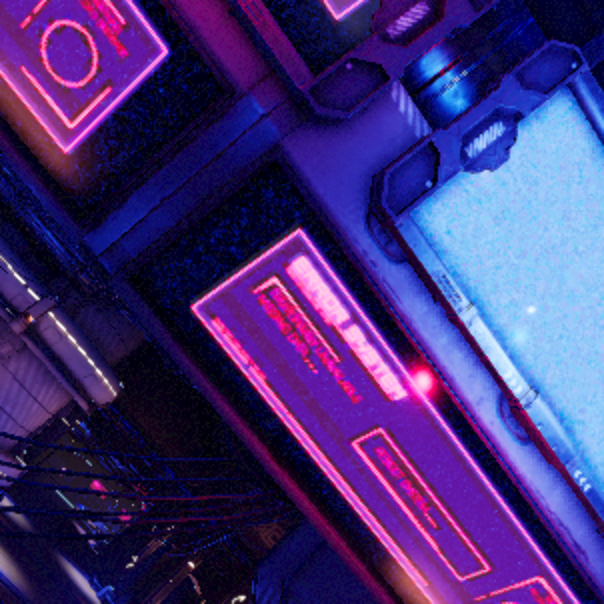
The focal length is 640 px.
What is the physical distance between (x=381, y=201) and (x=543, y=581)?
10.0 ft

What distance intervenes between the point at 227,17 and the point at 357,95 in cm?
87

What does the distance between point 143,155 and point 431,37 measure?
1851 mm

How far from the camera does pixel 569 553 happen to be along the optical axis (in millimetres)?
4287

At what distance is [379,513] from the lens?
4668 millimetres

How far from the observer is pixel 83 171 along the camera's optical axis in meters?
4.21

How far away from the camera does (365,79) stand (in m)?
3.63

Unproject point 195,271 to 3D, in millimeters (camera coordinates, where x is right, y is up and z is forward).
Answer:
(-711, 196, 4288)

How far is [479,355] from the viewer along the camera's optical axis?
389cm

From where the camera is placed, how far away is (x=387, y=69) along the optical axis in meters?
3.61

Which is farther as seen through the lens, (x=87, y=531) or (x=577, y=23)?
(x=87, y=531)

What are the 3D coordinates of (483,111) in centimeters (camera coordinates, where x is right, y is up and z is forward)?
(105, 109, 375)

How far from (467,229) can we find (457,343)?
0.74 meters

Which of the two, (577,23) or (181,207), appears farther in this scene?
(577,23)

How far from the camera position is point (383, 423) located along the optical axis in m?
4.37

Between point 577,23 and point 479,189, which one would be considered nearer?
point 479,189

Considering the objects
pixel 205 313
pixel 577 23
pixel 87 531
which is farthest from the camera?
pixel 87 531

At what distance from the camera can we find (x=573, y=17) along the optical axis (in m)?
5.25

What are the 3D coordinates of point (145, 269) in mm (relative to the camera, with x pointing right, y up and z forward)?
(-1063, 213, 4370)

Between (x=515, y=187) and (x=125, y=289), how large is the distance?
263cm

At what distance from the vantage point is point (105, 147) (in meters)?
4.12

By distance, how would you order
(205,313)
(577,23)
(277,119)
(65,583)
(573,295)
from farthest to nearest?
(65,583) > (577,23) > (205,313) > (573,295) > (277,119)

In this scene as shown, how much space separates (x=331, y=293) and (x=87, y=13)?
2179mm
